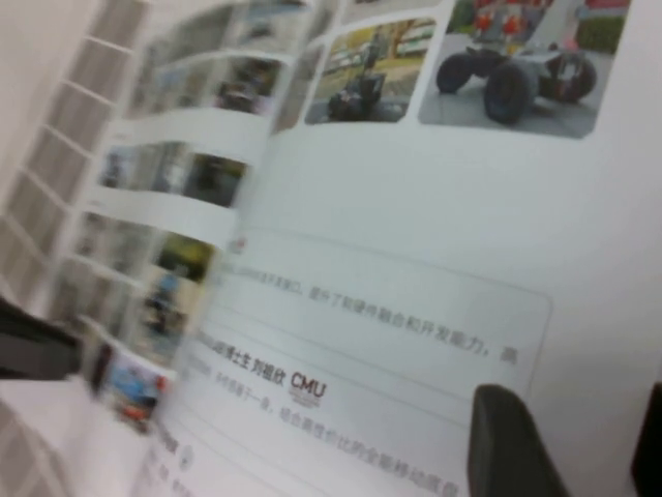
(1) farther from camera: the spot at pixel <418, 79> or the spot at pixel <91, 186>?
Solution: spot at pixel <91, 186>
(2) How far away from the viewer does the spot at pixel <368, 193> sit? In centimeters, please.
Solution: 15.6
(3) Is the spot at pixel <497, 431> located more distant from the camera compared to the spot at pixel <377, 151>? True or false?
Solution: false
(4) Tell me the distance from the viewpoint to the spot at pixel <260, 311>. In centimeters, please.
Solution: 17.1
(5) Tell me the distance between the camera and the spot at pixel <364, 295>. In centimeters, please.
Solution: 14.9
